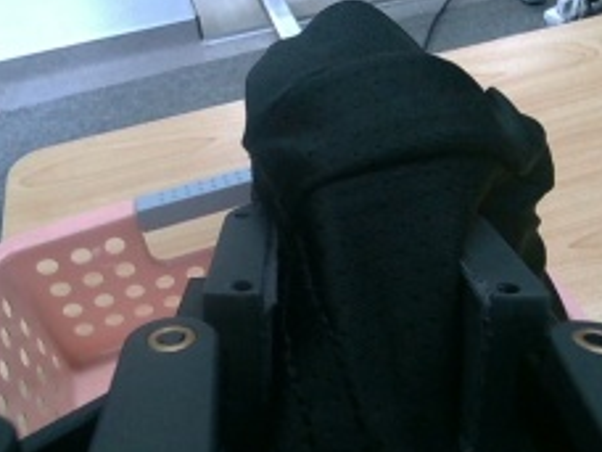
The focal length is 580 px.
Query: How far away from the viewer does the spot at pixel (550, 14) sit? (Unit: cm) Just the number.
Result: 167.5
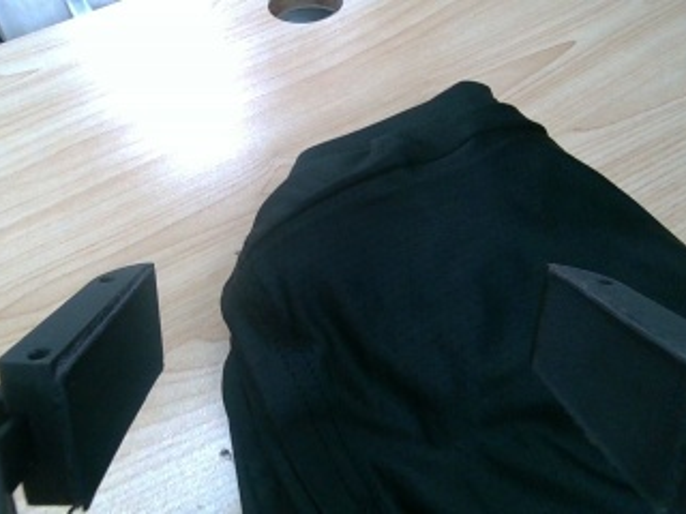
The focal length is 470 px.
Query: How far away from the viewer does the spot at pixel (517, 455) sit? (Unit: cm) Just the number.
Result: 13.3
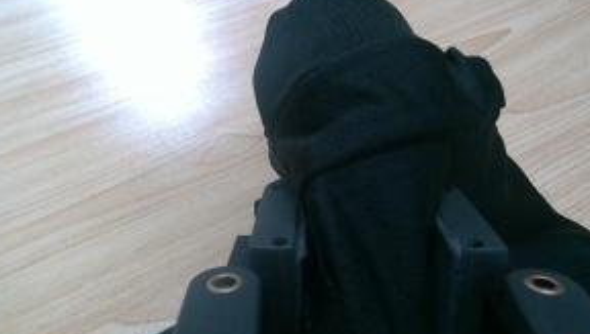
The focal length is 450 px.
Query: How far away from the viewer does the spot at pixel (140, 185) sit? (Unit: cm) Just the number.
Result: 19.5
